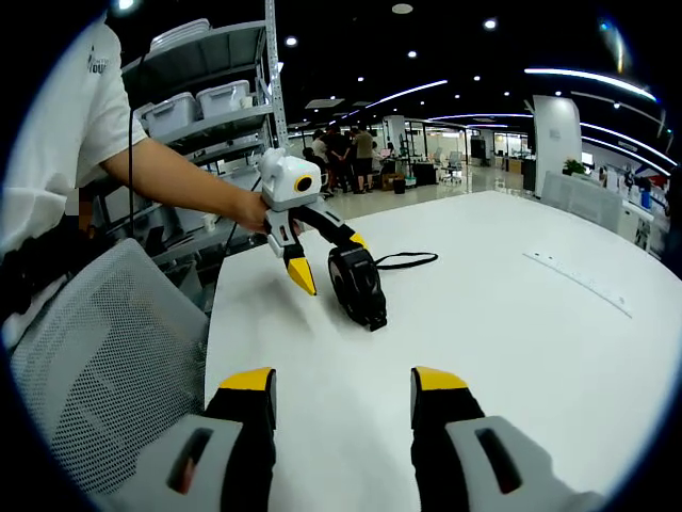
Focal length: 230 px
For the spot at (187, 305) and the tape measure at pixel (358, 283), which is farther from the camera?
the spot at (187, 305)
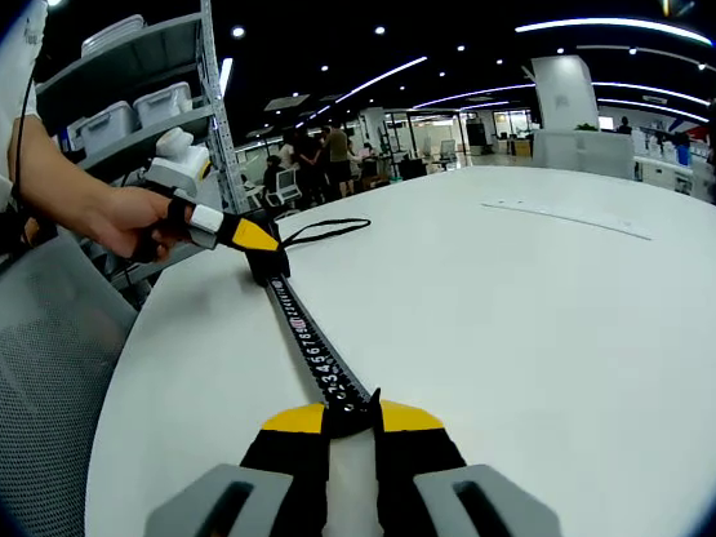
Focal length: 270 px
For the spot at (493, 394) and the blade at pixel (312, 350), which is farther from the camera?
the blade at pixel (312, 350)
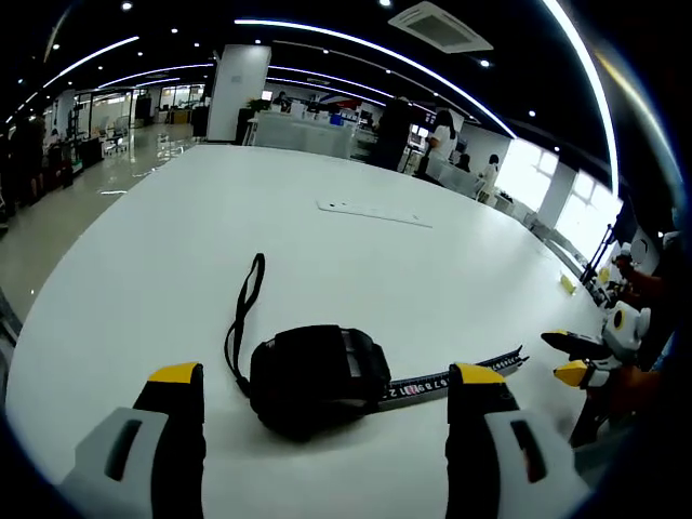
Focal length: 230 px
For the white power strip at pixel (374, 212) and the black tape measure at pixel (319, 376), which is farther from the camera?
the white power strip
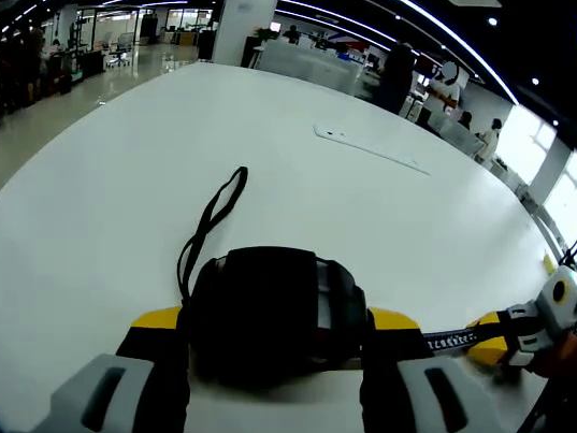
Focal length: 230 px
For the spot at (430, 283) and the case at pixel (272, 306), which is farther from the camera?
the spot at (430, 283)
